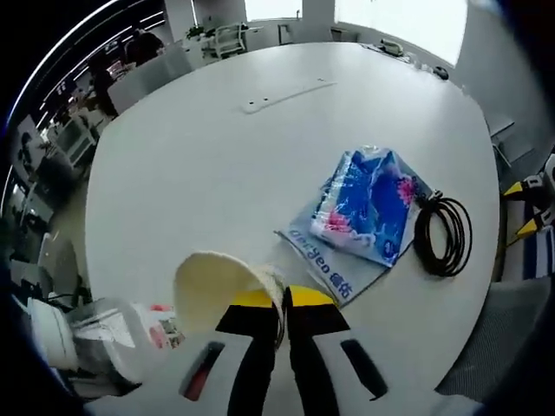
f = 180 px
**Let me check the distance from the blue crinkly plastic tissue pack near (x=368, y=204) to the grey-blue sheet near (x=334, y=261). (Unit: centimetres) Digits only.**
6.9

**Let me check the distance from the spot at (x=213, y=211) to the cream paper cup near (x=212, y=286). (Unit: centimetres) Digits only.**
12.3

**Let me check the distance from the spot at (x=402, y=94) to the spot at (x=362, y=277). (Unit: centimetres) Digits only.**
58.2

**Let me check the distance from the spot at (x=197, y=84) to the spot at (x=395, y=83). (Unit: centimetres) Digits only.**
70.8

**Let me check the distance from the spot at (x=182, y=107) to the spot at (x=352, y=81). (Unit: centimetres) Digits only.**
49.7

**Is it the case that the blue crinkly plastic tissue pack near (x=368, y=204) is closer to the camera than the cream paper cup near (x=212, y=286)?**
Nope.

